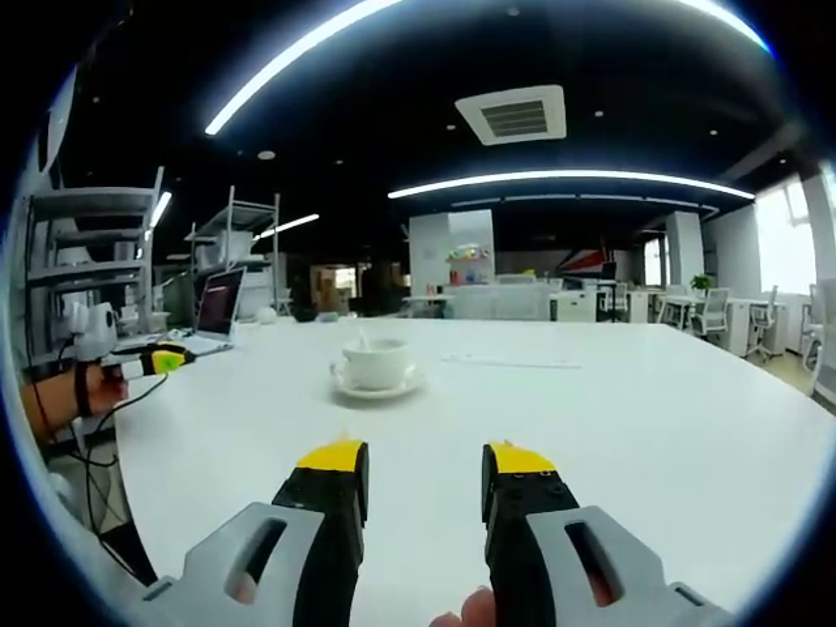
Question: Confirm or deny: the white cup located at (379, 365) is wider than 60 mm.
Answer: yes

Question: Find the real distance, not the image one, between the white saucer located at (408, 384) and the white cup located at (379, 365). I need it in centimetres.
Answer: About 5.8 cm apart.

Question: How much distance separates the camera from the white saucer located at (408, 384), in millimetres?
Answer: Close to 389 mm.

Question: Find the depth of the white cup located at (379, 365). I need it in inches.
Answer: Depth: 14.1 in.

